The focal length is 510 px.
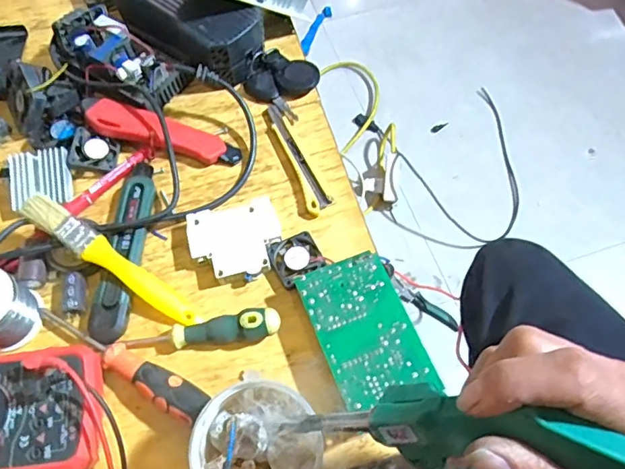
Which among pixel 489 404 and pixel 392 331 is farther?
pixel 392 331

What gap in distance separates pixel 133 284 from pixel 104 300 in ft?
0.08

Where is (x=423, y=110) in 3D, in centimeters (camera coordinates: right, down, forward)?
(25.2, -28.3, 116.2)

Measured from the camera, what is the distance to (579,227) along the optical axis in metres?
1.05

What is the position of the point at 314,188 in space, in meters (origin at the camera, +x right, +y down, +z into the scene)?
(0.002, -0.041, 0.459)

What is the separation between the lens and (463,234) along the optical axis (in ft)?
3.27

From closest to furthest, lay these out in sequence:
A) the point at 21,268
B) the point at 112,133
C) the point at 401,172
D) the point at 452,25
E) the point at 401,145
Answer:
the point at 21,268, the point at 112,133, the point at 401,172, the point at 401,145, the point at 452,25

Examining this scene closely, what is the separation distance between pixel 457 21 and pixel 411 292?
718mm

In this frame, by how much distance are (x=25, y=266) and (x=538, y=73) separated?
114.7 centimetres

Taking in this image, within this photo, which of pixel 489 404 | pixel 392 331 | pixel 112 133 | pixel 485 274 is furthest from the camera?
pixel 485 274

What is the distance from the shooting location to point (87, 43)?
1.608 ft

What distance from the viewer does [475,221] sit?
1.04 meters

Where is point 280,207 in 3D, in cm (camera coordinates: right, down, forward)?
(-2.9, -2.4, 45.9)

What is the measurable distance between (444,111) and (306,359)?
0.90 metres

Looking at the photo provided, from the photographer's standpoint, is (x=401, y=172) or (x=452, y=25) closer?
(x=401, y=172)

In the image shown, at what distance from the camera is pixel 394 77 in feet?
3.98

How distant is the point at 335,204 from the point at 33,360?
0.859ft

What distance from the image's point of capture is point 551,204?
41.97 inches

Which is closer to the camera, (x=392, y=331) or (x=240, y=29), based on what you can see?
(x=392, y=331)

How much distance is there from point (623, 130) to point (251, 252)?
1.02m

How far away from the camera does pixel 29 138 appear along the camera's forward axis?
48.4 cm

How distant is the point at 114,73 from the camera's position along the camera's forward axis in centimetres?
47.8

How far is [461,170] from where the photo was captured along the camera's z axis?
1.10 m
